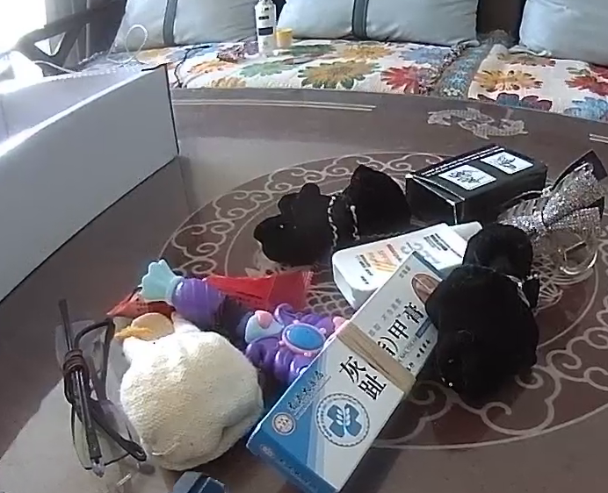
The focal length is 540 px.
- nearer item, the point at [74, 317] vs the point at [216, 93]: point at [74, 317]
- the point at [9, 369] distance from lens (inches): 12.4
- the point at [12, 125] distance to camera (inches): 25.4
